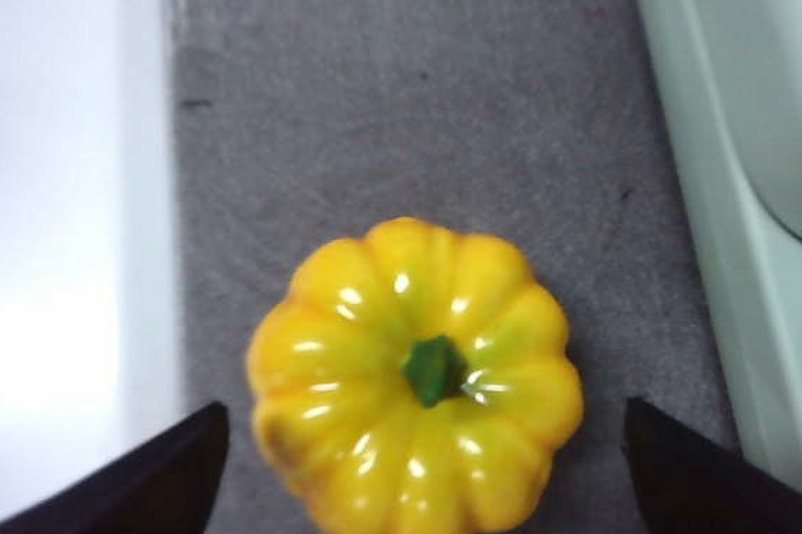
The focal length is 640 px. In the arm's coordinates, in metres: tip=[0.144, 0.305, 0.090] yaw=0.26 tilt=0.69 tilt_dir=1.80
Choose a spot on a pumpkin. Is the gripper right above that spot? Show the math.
Pumpkin: pixel (415, 387)
Spot straight below the gripper: (427, 428)
Offset right in the image: about -0.003 m
Offset up in the image: about 0.008 m
Image right, in the arm's axes = (cos(yaw), sin(yaw)) = (cos(0.26), sin(0.26)) = (0.966, 0.257)
Image up, in the arm's axes = (-sin(yaw), cos(yaw)) = (-0.257, 0.966)
Move = offset right * image right + offset up * image up = -0.003 * (0.966, 0.257) + 0.008 * (-0.257, 0.966) = (-0.005, 0.007) m
Target = tip + move = (0.144, 0.305) + (-0.005, 0.007) = (0.139, 0.312) m
Length of the move = sqrt((-0.005)^2 + 0.007^2) = 0.009 m
Lined up (within 0.02 m)? 0.009 < 0.02, so yes
